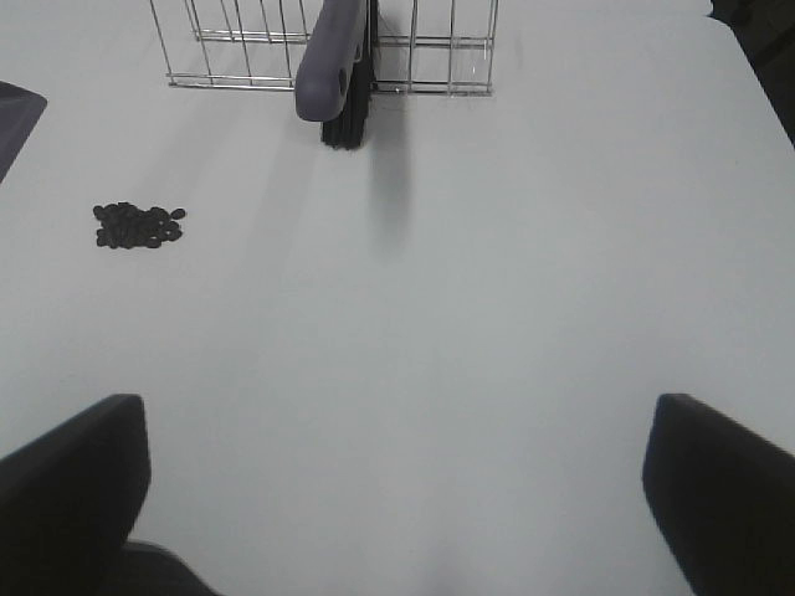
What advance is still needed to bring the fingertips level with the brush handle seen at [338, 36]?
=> Approx. 306 millimetres
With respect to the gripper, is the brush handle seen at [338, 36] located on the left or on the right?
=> Left
